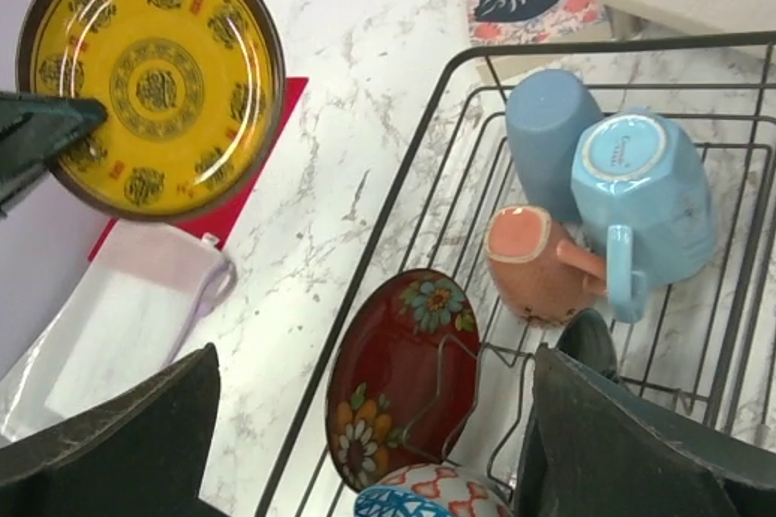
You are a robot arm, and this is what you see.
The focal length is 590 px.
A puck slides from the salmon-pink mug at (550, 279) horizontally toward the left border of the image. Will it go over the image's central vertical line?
yes
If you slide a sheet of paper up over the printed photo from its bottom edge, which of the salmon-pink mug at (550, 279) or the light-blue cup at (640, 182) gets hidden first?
the salmon-pink mug
